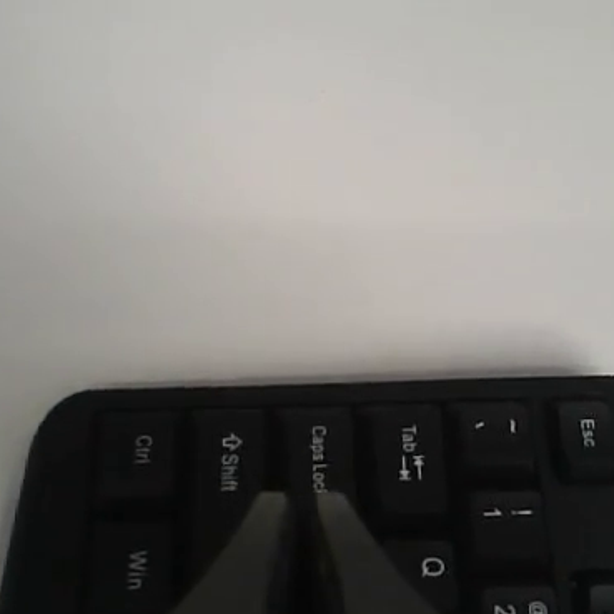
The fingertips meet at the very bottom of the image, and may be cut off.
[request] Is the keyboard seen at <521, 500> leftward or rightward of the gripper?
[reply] right
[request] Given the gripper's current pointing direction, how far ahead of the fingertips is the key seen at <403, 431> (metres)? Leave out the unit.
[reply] 0.056
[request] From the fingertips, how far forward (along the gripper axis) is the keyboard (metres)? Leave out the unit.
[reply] 0.045
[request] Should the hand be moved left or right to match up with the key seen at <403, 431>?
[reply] right
